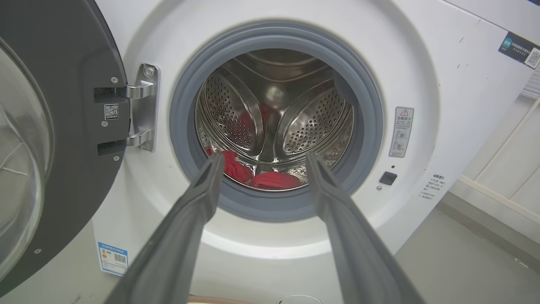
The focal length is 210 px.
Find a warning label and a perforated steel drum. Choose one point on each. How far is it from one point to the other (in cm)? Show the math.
Warning label: at (400, 131), depth ≈ 31.6 cm
Perforated steel drum: at (236, 113), depth ≈ 72.3 cm
Difference across the image ≈ 32.6 cm
Depth difference = 72.3 - 31.6 = 40.7 cm
Distance = √(difference across the image² + depth difference²) = √(32.6² + 40.7²) = 52.1 cm
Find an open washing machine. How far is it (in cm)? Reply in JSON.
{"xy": [426, 80], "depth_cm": 27.4}
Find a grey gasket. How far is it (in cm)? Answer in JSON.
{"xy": [373, 126], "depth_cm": 31.2}
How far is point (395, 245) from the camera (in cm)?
39.3
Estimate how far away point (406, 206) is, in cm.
35.1
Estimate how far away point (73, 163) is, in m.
0.25
